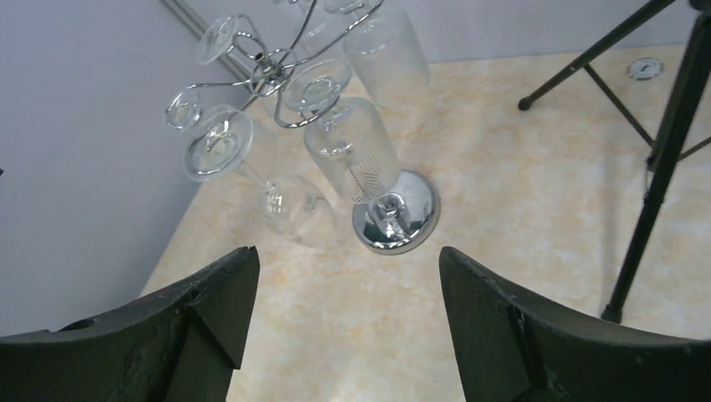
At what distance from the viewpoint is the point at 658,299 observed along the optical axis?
393 millimetres

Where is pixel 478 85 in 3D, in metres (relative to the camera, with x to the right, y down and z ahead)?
(0.218, -0.210, 0.643)

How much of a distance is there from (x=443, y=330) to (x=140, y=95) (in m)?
0.80

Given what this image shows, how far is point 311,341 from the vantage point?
562 mm

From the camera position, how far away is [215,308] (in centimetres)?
10.3

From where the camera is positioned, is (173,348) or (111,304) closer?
(173,348)

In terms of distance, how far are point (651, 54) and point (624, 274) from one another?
370 mm

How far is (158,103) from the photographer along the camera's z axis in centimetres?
84.0

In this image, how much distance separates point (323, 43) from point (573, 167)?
387 mm

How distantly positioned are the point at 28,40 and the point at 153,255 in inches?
19.27

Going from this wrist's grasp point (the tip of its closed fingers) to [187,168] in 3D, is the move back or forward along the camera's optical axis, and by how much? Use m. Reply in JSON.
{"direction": "forward", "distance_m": 0.161}

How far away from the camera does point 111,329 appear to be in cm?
6.6

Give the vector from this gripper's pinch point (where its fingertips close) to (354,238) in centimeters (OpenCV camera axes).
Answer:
(0.1, 3.8, 46.5)

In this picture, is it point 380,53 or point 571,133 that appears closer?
point 380,53

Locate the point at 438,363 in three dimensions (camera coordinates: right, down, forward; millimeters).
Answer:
(106, 207, 464)

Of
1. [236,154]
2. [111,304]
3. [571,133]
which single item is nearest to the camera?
[236,154]

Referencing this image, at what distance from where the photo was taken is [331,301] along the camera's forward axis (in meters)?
0.58

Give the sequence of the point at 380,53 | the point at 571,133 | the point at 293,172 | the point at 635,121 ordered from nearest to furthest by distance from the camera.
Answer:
the point at 380,53, the point at 635,121, the point at 571,133, the point at 293,172

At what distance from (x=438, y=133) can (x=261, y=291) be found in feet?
1.38

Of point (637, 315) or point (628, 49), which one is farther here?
point (628, 49)

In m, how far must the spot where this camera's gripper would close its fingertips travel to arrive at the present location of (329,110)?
0.14

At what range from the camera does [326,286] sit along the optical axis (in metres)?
0.59

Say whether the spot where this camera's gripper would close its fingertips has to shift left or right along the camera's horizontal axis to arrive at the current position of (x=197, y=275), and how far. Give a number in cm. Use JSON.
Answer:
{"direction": "left", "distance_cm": 4.3}

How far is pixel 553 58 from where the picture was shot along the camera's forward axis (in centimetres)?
59.7

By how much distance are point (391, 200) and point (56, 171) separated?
659 mm

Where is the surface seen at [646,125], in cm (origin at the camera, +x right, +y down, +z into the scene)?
(39.1, -10.5, 48.1)

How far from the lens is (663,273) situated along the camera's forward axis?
40.1 centimetres
